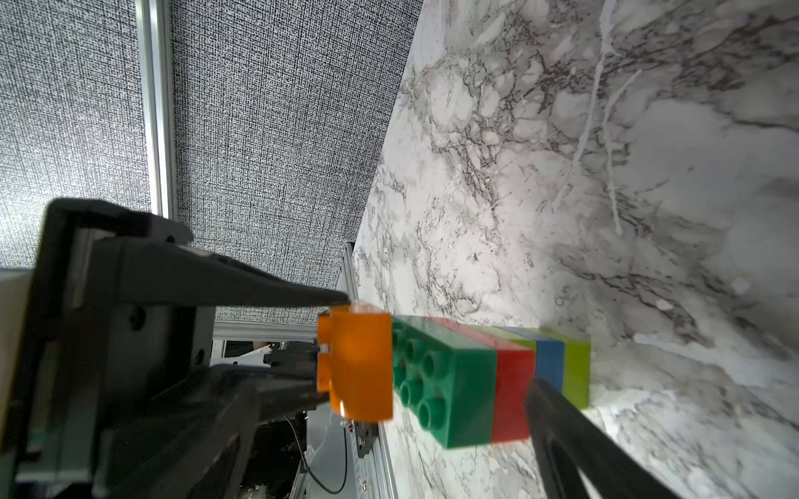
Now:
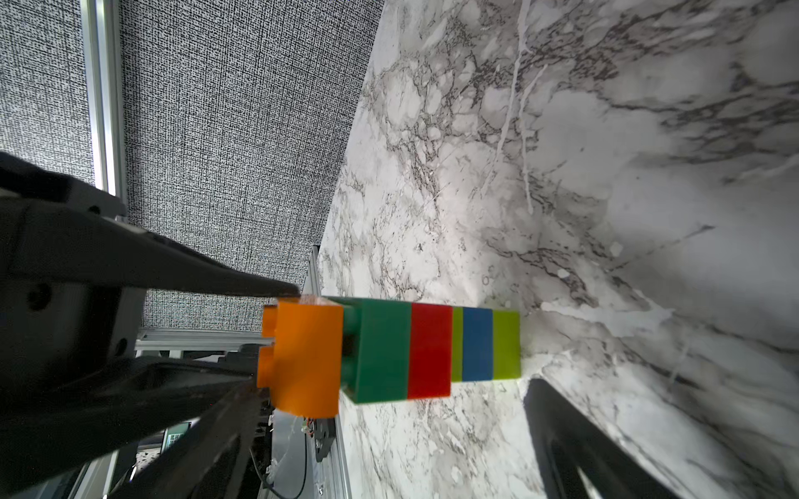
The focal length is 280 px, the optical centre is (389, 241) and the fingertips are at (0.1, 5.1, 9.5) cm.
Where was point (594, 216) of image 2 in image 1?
[708, 245]
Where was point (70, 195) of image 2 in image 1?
[151, 230]
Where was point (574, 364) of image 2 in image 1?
[680, 407]
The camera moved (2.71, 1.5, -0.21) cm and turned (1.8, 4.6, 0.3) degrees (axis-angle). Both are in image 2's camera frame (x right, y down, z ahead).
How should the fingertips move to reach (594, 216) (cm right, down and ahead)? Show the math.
In image 1: (708, 245)
Lens distortion: small
Without the rotation = (708, 245) rotated by (-1.8, -4.6, -0.3) degrees = (661, 252)
Parallax in x = 661 - 594 = 67 px
Pixels from centre = 661 - 389 = 272 px
Depth = (focal length * move right - pixels from centre * move ahead) / parallax = (280 * 2.71 - 272 * (-0.21)) / 67 = (758.8 - (-57.12)) / 67 = 815.92 / 67 = 12.2 cm
Right of the camera = (x - centre x) * depth / focal length = (594 - 389) * 12.2 / 280 = 8.9 cm
Down from the camera = (y - centre y) * depth / focal length = (216 - 241) * 12.2 / 280 = -1.1 cm
From the fingertips = (right, down, depth) - fingertips = (8.9, -1.1, 12.2) - (0.1, 5.1, 9.5) = (8.8, -6.2, 2.7) cm
If I closed now, would that point be between the fingertips? no
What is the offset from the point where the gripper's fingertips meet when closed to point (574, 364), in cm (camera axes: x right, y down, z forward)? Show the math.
In image 1: (680, 407)
Lens distortion: small
Without the rotation = (680, 407) rotated by (-1.8, -4.6, -0.3) degrees = (642, 405)
Parallax in x = 642 - 574 = 68 px
Pixels from centre = 642 - 389 = 253 px
Depth = (focal length * move right - pixels from centre * move ahead) / parallax = (280 * 2.71 - 253 * (-0.21)) / 68 = (758.8 - (-53.13)) / 68 = 811.93 / 68 = 11.9 cm
Right of the camera ~ 7.9 cm
Down from the camera ~ 4.9 cm
From the fingertips = (right, down, depth) - fingertips = (7.9, 4.9, 11.9) - (0.1, 5.1, 9.5) = (7.8, -0.2, 2.4) cm
If I closed now, would that point be between the fingertips? no
